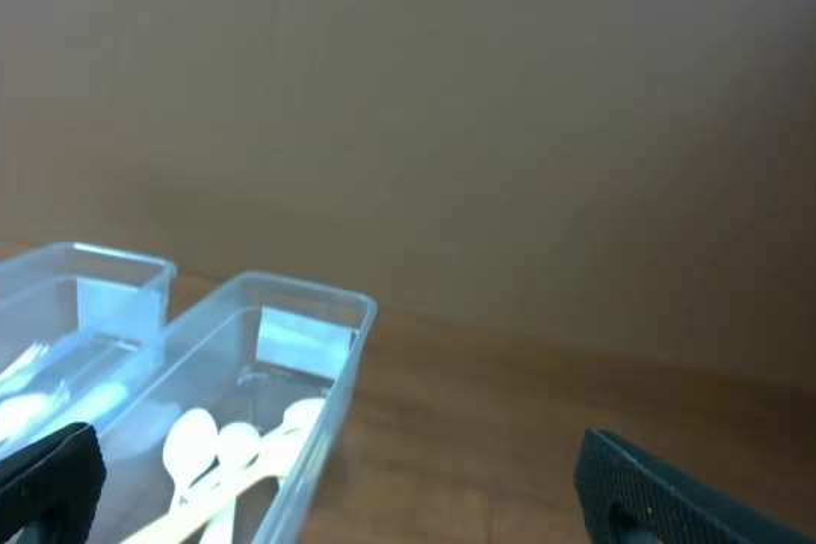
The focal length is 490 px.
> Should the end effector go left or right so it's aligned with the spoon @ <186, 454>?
It's left for the spoon @ <186, 454>.
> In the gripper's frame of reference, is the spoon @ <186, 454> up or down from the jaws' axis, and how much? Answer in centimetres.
The gripper's vertical error to the spoon @ <186, 454>, expressed in its own frame, is 18.9 centimetres down.
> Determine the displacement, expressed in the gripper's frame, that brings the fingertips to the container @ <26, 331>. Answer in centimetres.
The gripper should go 28.3 centimetres to the left, 16.1 centimetres down and 30.2 centimetres forward.
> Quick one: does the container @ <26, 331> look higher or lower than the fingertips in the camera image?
In the camera image, the container @ <26, 331> appears higher than the fingertips.
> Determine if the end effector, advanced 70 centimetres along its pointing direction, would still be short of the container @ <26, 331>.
no
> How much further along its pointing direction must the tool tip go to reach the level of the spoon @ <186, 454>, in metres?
0.187 metres from the fingertips.
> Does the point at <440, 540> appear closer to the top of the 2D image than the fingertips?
No.
